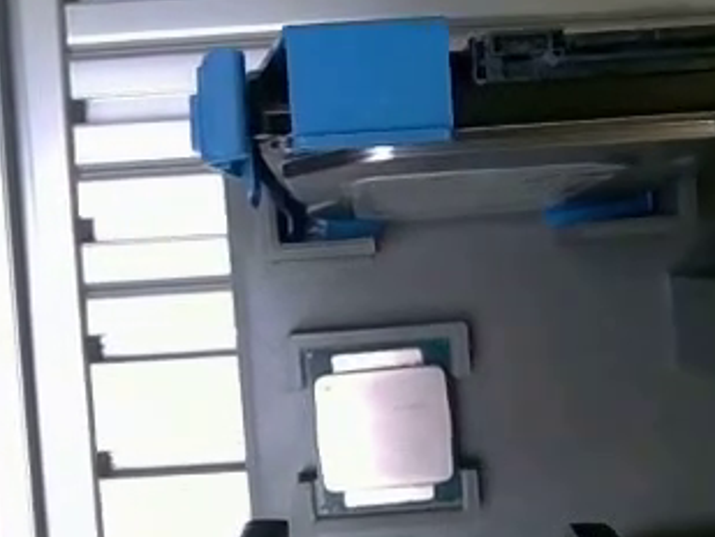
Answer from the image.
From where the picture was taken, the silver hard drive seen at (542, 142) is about 155 millimeters away.
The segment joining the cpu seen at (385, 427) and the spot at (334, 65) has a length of 163 millimeters.
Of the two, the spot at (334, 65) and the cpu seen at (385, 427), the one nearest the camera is the spot at (334, 65).
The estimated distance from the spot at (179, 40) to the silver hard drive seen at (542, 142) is 187 millimeters.
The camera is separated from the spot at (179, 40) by 308 millimeters.
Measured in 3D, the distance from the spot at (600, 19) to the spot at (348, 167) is 180 millimeters.
